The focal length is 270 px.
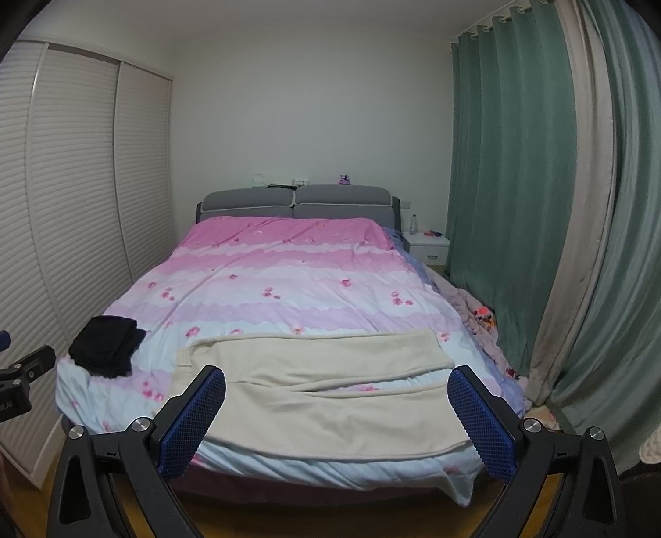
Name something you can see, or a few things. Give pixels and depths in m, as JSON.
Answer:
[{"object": "folded black garment", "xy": [107, 347], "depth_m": 0.712}]

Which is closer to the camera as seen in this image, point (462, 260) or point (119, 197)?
point (119, 197)

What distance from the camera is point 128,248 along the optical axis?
179.1 cm

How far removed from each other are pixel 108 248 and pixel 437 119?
3.12 m

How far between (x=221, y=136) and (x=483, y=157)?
2397 millimetres

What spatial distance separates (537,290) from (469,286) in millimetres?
772

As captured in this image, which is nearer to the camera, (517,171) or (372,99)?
(517,171)

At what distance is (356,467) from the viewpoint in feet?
1.67

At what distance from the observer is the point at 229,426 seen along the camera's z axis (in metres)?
0.58

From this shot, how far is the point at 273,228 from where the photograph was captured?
6.358 feet

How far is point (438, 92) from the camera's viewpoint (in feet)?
6.95

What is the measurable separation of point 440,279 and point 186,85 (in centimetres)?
323.3

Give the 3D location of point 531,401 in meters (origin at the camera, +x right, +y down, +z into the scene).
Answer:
(1.165, 0.745, 1.093)

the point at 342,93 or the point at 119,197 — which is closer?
the point at 119,197

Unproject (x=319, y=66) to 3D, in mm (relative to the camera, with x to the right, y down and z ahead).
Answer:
(-117, -1977, 2089)

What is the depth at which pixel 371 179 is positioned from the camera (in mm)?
2513

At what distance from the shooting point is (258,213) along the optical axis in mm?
2291

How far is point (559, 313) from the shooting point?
1.02 meters
